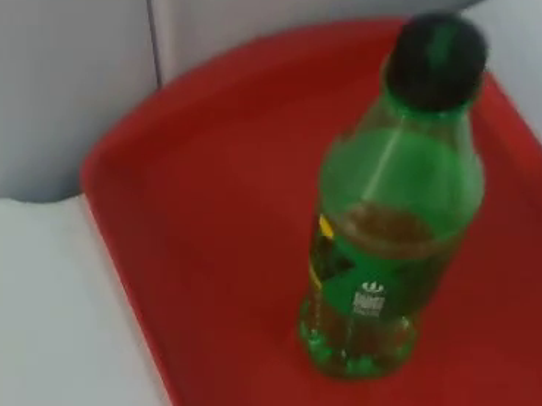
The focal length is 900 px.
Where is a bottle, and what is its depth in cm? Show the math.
Location: (400, 182)
Endpoints: (323, 161), (466, 228)
Size in pixels = √((466 - 323)² + (228 - 161)²) = 158 px
Physical size ≈ 5.9 cm
Distance from the camera = focal length · physical size / size in pixels = 900 · 5.9 / 158 = 33.6 cm
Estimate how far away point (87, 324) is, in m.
0.519
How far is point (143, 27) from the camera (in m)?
0.503
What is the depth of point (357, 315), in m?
0.400
